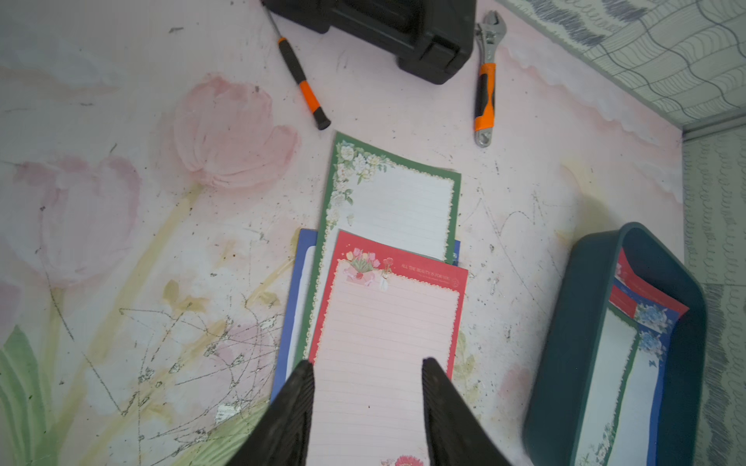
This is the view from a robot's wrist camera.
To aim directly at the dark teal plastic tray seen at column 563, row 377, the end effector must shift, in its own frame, down.
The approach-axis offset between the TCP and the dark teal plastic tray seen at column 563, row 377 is 14.6 cm.
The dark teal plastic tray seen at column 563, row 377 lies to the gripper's right.
